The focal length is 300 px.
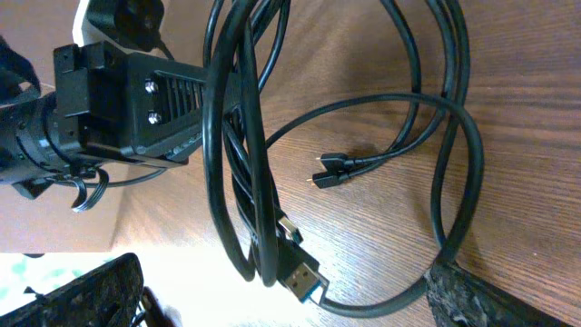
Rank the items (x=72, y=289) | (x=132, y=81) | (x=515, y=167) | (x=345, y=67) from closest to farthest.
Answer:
(x=72, y=289)
(x=515, y=167)
(x=132, y=81)
(x=345, y=67)

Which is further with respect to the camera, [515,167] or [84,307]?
[515,167]

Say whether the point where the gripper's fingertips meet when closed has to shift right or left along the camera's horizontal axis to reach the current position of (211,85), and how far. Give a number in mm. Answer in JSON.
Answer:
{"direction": "left", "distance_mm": 24}

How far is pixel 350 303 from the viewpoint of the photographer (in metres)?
0.214

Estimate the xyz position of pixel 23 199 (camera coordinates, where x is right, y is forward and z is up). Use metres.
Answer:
(-0.628, 0.692, -0.087)

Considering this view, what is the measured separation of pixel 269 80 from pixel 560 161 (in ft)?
0.921

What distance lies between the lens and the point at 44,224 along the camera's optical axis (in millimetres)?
723

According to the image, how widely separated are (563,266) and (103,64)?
10.18 inches

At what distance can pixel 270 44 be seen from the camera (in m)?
0.368

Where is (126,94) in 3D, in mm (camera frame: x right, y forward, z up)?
(-102, 184, 43)

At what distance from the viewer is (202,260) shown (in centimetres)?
39.5

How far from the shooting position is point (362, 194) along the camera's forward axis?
0.225 m

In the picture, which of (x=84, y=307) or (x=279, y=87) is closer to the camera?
(x=84, y=307)

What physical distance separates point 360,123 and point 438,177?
0.078 metres

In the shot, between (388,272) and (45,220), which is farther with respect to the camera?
(45,220)

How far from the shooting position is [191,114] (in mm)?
190

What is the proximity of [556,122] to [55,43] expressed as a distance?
2.936 ft

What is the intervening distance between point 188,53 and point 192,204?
1.114 ft

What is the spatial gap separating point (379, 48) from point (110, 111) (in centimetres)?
20.1

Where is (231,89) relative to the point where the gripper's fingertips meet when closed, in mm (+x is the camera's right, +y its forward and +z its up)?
(-35, 93, 81)

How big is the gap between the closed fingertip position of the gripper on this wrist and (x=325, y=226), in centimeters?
15.6

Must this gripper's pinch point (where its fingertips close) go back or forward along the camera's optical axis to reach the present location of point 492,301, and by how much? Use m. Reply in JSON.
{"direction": "back", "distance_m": 0.028}

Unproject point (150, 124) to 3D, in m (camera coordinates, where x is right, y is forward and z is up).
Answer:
(-0.087, 0.185, 0.024)

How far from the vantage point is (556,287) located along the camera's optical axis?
0.135 metres

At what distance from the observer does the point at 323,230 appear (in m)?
0.247

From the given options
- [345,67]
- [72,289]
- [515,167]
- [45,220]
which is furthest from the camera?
[45,220]

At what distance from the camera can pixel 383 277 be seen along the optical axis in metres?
0.199
